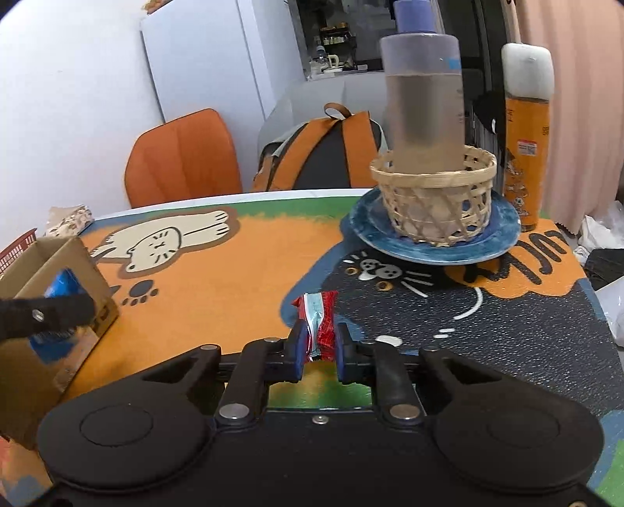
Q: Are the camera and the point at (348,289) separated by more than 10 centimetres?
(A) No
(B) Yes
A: (B) Yes
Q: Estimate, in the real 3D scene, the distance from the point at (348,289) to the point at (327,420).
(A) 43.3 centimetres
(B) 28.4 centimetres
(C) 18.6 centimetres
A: (C) 18.6 centimetres
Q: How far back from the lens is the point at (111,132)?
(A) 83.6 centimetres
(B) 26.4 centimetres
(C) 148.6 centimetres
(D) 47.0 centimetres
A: (A) 83.6 centimetres
